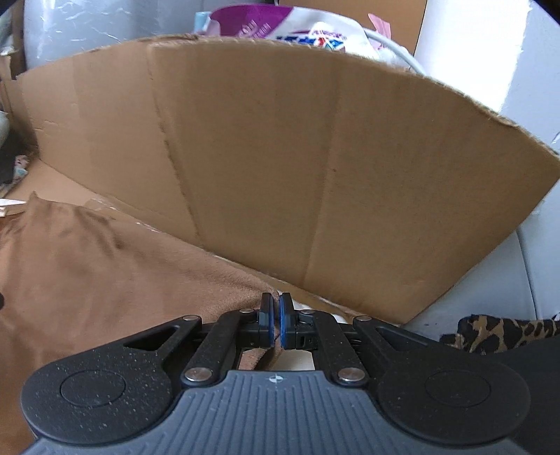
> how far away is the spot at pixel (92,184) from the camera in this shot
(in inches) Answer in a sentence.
From the viewpoint of this photo, the spot at pixel (92,184) is 11.9 in away.
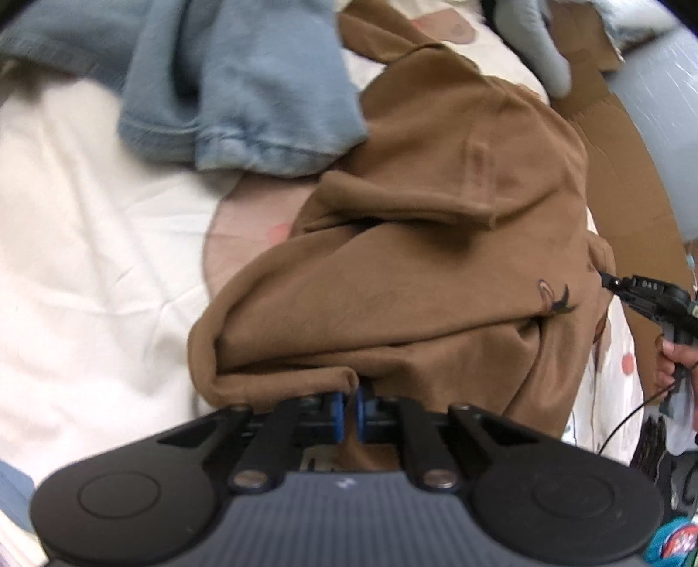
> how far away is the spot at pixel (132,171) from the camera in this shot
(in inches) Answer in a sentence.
From the viewpoint of this photo, the spot at pixel (132,171) is 5.7 in away.
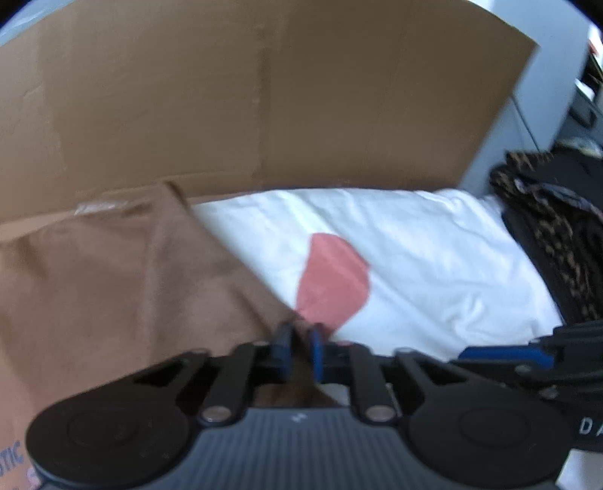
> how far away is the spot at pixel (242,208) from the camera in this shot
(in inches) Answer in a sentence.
From the viewpoint of this photo, the spot at pixel (242,208) is 8.5 in away.
